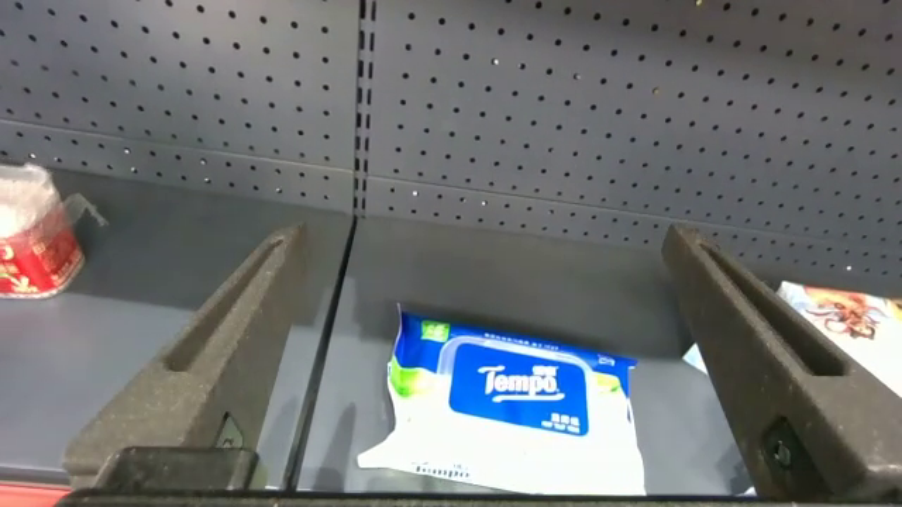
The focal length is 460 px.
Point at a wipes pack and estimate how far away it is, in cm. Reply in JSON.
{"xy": [512, 400], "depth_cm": 31.3}
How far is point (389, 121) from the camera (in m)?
0.44
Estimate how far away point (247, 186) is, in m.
0.49
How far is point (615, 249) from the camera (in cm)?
53.7
